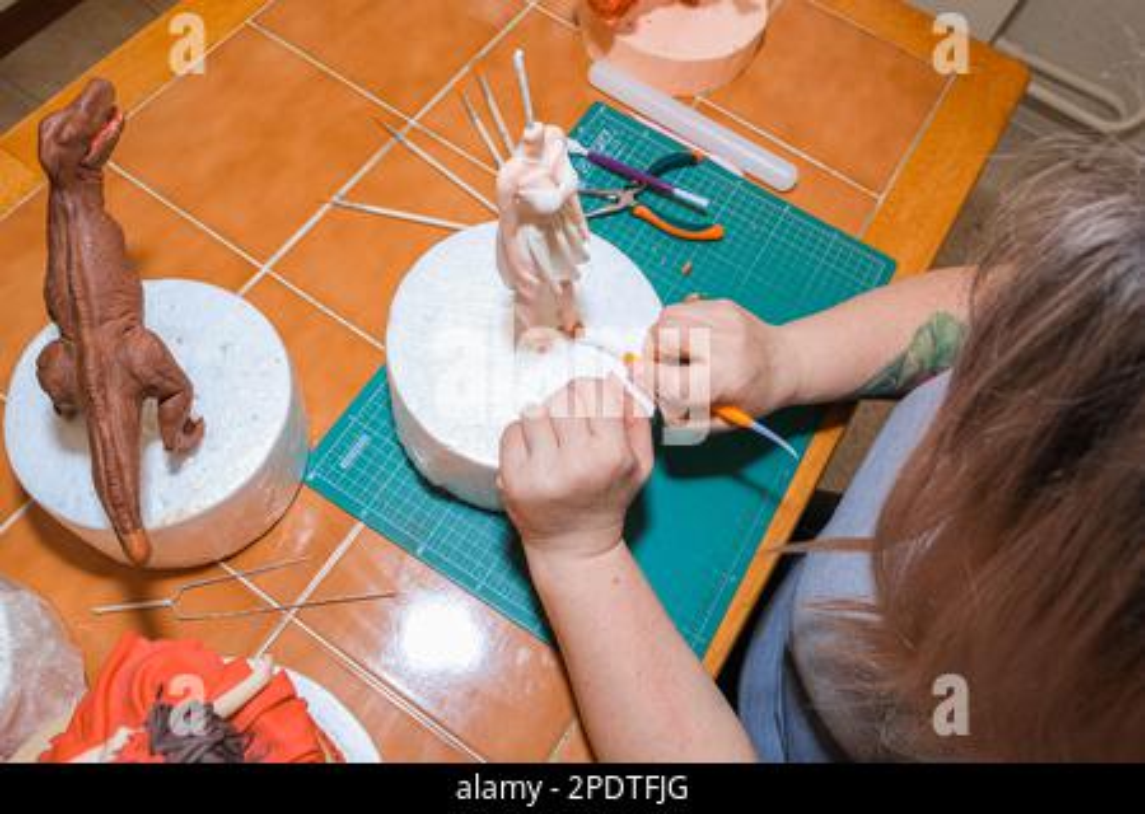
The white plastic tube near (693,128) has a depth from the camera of 1130 mm.
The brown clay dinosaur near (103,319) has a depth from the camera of 833 mm.
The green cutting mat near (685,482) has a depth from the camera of 984 mm.
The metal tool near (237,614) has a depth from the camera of 909 mm.
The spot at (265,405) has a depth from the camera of 897 mm.
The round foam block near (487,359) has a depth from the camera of 935 mm.
